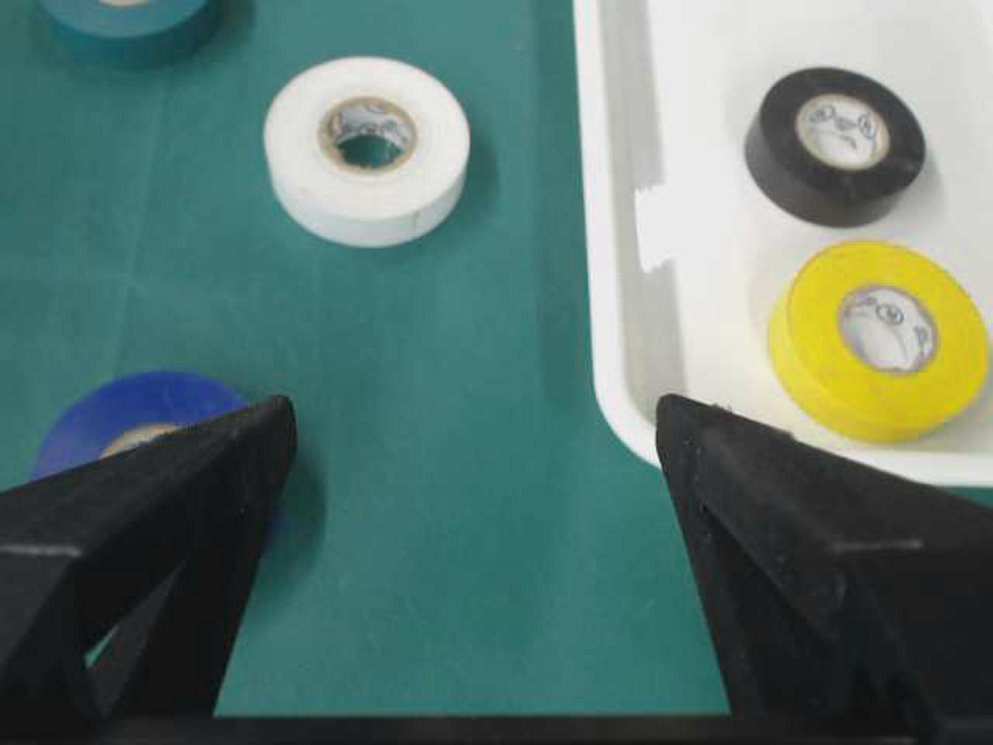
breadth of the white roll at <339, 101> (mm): 73
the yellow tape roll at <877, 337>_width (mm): 72
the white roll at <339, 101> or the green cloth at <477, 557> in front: green cloth
